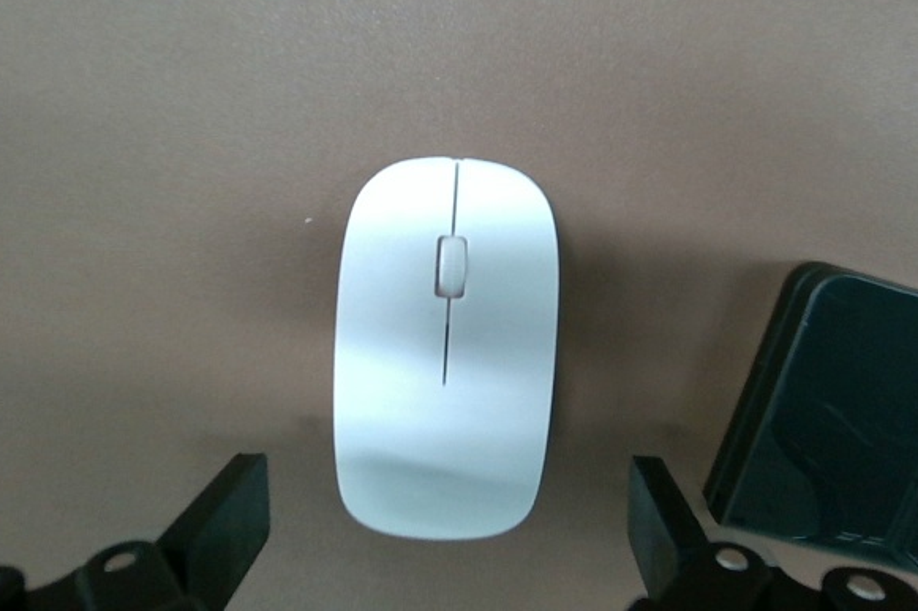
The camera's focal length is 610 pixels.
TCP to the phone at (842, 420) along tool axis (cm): 1.1
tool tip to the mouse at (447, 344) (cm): 3.5
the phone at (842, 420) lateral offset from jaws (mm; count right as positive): 112
